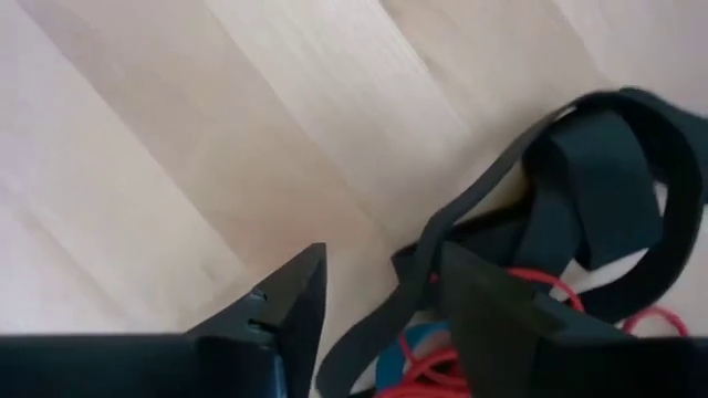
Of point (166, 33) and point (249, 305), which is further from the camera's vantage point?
point (166, 33)

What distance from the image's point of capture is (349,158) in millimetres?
128

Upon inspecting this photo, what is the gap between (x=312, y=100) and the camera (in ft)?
0.410

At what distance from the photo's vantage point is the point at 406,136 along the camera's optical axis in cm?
12.7

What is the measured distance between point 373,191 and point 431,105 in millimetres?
36

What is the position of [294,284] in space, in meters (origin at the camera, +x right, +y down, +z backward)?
(-0.012, 0.018, -0.076)

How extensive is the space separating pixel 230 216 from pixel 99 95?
61mm

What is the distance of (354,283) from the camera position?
0.134 metres

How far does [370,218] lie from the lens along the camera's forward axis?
0.429 ft

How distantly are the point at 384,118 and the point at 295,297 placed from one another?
0.077 m

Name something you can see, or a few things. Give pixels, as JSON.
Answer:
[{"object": "black band", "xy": [487, 199]}]

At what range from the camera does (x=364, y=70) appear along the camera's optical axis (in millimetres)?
124

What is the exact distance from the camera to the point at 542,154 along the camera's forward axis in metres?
0.115

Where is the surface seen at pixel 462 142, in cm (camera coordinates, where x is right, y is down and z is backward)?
(3.9, -2.0, -12.7)

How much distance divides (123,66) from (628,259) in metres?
0.193

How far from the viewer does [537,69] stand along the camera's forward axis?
0.406ft

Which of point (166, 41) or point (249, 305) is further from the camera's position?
point (166, 41)
